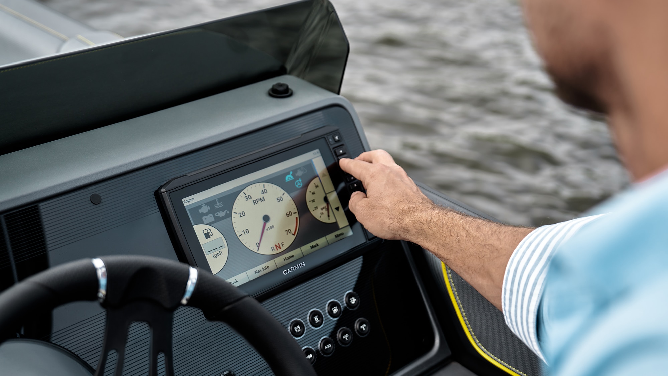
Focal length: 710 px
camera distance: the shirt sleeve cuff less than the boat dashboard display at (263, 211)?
yes
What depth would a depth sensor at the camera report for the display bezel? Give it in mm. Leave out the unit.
917
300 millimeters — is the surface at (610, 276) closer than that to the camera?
no
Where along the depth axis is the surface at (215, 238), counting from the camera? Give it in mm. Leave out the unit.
890
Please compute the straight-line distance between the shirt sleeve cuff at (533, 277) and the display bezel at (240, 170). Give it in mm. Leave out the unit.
406
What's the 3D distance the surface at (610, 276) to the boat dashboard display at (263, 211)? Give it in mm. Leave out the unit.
520
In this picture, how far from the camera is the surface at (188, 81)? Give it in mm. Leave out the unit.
1000
